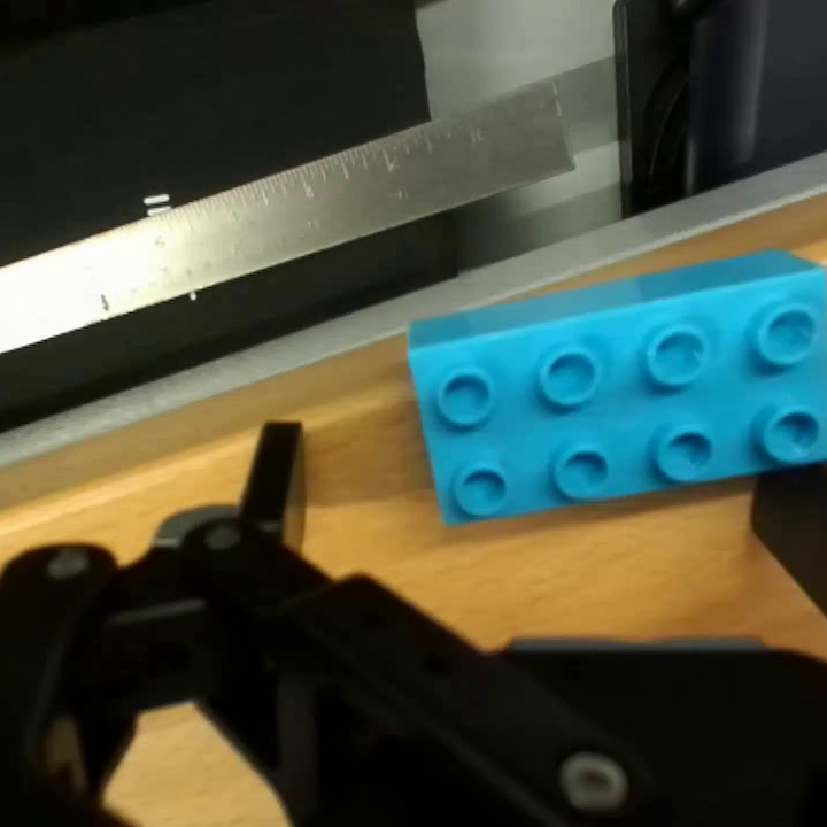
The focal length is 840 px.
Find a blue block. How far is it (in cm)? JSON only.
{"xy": [631, 403], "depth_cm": 13.4}
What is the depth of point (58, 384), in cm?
28.5
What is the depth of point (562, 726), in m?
0.072
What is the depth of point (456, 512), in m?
0.141
